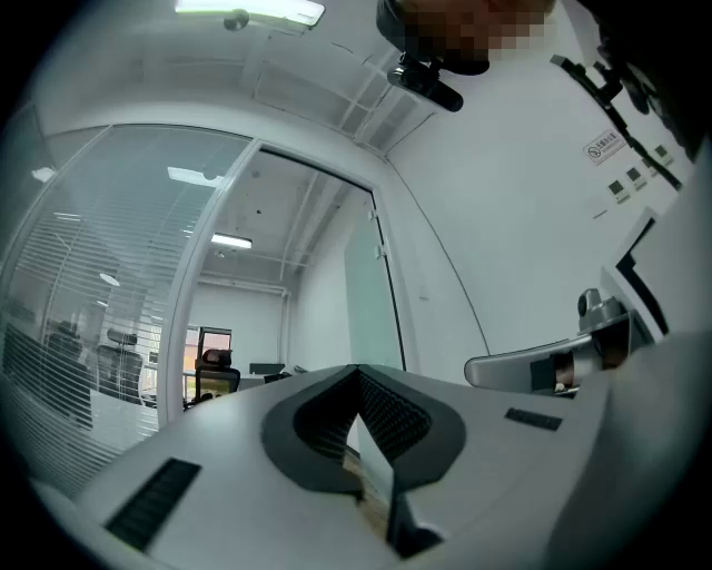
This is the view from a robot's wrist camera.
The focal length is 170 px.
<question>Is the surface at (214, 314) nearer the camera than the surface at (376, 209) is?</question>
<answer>no</answer>
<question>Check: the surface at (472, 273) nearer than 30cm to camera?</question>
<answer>no</answer>
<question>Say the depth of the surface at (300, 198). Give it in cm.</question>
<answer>267.5</answer>
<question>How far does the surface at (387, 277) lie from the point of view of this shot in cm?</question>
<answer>101.1</answer>
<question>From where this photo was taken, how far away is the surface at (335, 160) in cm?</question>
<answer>115.0</answer>
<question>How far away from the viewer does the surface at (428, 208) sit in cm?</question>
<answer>112.4</answer>
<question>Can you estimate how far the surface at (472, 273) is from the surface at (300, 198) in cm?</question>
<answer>286.0</answer>
